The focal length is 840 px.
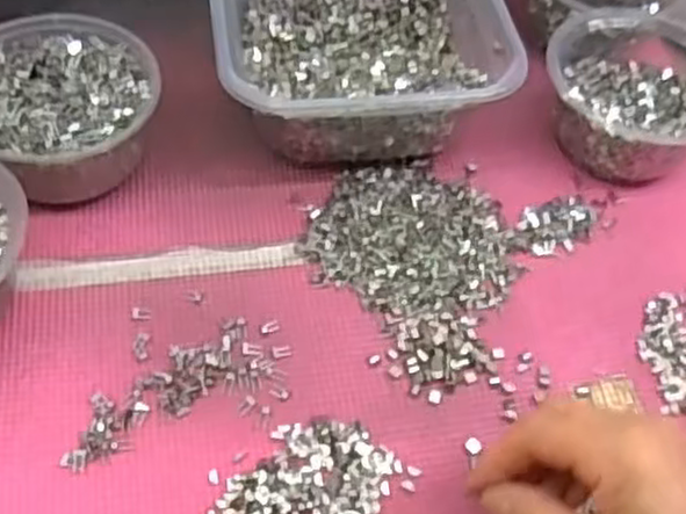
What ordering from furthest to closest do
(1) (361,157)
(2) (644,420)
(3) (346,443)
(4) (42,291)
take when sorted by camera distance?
(1) (361,157) > (4) (42,291) > (3) (346,443) > (2) (644,420)

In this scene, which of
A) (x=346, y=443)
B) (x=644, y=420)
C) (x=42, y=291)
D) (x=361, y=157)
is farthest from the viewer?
(x=361, y=157)

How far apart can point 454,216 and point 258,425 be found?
0.166 m

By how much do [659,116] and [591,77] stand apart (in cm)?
5.1

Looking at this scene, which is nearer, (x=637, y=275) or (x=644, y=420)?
(x=644, y=420)

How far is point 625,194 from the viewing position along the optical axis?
513 mm

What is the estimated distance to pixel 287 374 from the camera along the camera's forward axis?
1.397 ft

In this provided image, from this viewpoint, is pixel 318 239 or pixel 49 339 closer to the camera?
pixel 49 339

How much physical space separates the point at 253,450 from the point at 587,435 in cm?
16.0

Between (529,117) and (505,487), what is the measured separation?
0.864 ft

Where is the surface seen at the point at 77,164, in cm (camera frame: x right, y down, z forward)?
(-13.9, -4.9, 44.1)

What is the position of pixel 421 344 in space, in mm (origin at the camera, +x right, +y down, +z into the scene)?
(41, 45, 437)

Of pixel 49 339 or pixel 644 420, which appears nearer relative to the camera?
pixel 644 420

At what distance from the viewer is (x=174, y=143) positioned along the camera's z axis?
0.511 m

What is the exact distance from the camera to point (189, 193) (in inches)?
19.42

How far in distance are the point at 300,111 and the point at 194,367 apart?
0.488 ft

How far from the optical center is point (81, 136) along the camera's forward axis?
1.445ft

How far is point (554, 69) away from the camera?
0.494m

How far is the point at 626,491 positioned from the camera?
0.298 metres

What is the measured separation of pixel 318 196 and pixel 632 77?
8.84 inches

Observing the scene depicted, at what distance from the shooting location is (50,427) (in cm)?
40.3

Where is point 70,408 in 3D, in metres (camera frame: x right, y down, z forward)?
(-0.131, 0.073, 0.409)

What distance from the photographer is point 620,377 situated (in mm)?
437
